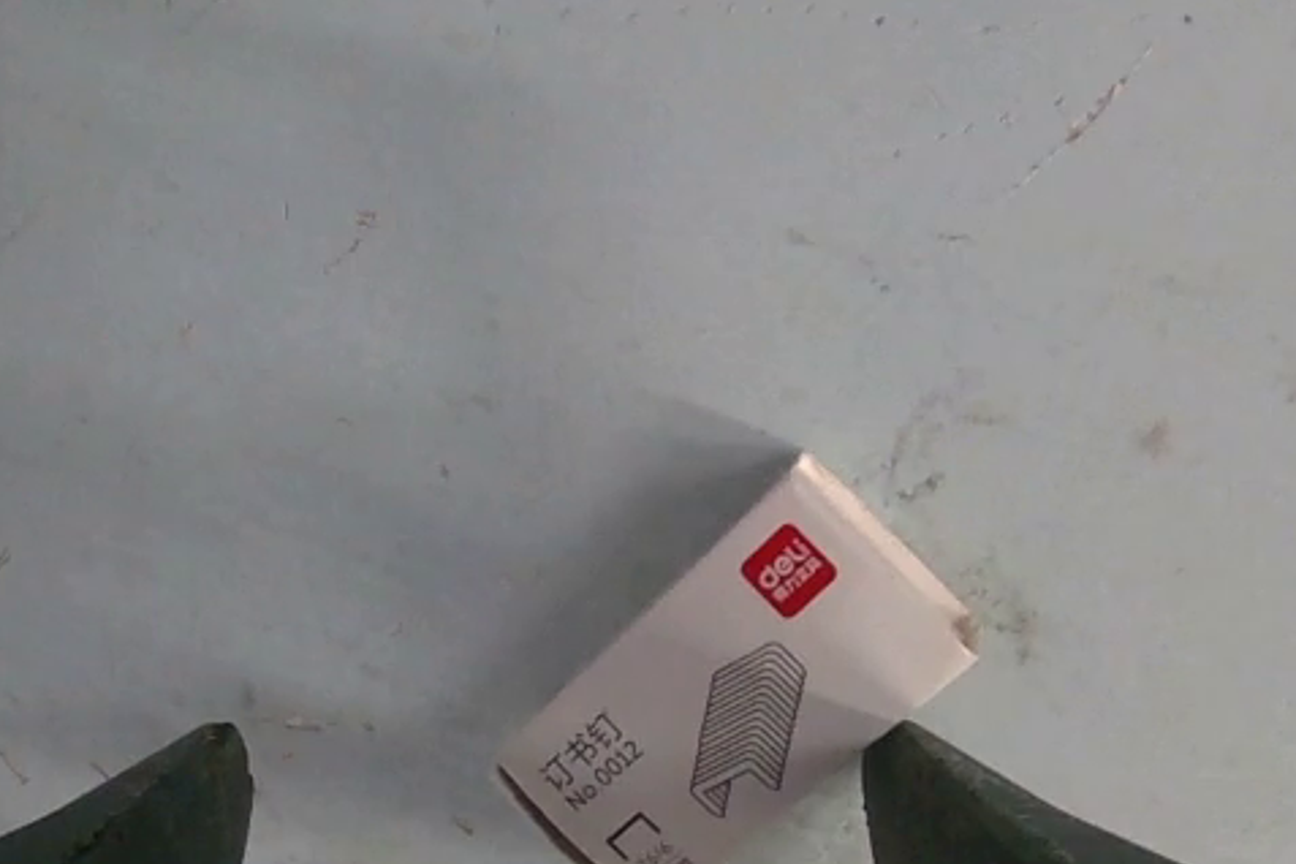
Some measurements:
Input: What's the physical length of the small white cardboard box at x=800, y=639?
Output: 5.7 centimeters
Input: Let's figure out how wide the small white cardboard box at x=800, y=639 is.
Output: 2.9 centimeters
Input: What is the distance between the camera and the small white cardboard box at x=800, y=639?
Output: 13.4 centimeters
